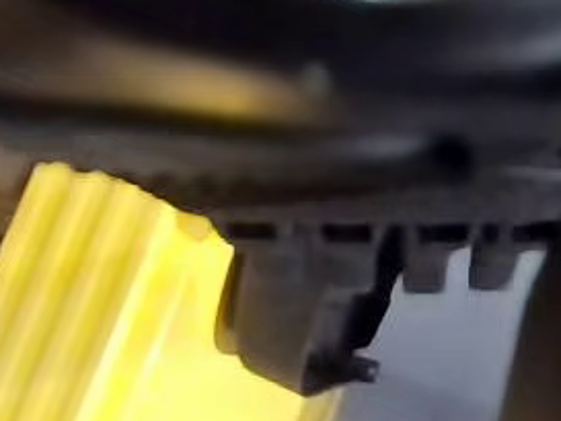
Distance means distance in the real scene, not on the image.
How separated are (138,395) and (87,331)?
0.034 meters

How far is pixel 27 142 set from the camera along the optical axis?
2.60 inches

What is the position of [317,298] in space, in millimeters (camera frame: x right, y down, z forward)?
(12, 30, 209)

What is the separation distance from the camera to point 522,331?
72 millimetres

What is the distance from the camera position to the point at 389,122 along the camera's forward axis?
5.5 cm

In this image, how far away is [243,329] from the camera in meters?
0.231

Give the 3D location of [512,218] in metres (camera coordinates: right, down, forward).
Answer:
(0.028, 0.001, 0.072)

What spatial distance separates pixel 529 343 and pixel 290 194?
33 millimetres

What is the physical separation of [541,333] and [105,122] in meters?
0.050

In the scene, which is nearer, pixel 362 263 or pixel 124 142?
pixel 124 142

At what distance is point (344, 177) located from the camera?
6.5cm

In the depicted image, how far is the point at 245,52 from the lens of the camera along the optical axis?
5.2 centimetres

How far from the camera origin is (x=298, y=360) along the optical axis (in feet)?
0.735

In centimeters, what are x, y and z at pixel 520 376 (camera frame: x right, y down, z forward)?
(2.9, 2.0, 6.9)

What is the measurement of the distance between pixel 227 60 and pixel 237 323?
18.9 cm

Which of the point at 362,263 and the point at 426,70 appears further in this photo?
the point at 362,263

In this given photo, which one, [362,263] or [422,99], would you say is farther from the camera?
[362,263]

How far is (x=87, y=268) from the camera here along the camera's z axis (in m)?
0.173

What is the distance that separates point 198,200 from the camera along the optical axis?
0.252ft
